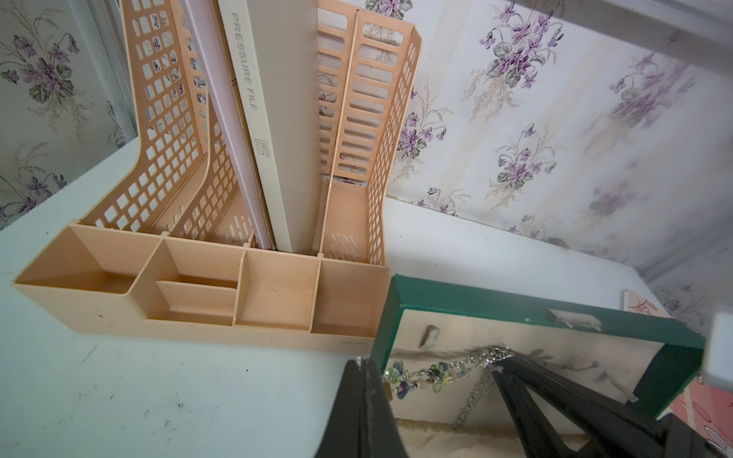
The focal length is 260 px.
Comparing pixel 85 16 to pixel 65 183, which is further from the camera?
pixel 65 183

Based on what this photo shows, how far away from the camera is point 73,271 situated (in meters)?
0.258

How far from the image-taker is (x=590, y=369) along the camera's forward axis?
0.203 metres

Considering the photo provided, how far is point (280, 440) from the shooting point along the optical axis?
25.4 cm

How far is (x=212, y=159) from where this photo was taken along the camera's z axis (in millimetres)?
342

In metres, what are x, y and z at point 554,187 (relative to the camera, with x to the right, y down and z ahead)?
(0.409, -0.075, 0.546)

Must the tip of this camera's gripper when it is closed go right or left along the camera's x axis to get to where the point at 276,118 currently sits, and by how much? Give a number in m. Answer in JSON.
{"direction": "left", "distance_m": 0.070}

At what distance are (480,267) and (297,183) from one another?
14.68 inches

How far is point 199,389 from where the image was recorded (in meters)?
0.264

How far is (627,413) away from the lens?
14.4 cm

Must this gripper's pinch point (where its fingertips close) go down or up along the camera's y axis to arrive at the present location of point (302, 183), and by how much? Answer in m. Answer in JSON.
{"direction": "up", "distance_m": 0.098}

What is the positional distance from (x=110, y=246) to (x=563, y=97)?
0.672 metres

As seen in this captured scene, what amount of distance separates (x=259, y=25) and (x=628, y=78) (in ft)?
1.858

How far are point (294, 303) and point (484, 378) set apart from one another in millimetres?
211

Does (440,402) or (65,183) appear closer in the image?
(440,402)

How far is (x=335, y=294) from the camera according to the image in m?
0.334

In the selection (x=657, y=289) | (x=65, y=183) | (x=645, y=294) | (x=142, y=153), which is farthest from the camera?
(x=657, y=289)

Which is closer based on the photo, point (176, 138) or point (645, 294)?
point (176, 138)

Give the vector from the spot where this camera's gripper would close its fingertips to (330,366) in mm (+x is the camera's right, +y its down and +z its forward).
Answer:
(-37, 107, 212)

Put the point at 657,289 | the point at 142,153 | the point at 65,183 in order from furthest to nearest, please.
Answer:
the point at 657,289 > the point at 65,183 > the point at 142,153

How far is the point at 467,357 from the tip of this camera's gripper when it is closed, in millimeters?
129

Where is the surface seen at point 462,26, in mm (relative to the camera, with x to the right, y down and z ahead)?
(157, -290, 398)

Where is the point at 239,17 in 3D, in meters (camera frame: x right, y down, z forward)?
(-0.072, -0.114, 0.151)

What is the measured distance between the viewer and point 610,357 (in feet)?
0.651

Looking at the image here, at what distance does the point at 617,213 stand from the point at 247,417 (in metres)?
0.776

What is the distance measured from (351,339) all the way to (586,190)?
0.578 metres

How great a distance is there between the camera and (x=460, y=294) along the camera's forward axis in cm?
16.4
